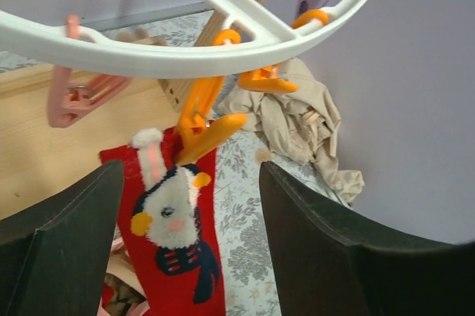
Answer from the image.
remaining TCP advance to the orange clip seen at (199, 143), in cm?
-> 1.5cm.
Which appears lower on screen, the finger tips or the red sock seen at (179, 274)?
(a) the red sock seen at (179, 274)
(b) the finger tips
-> a
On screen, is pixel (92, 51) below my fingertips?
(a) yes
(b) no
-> b
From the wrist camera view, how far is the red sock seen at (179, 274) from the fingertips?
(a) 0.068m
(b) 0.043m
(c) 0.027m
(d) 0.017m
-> a
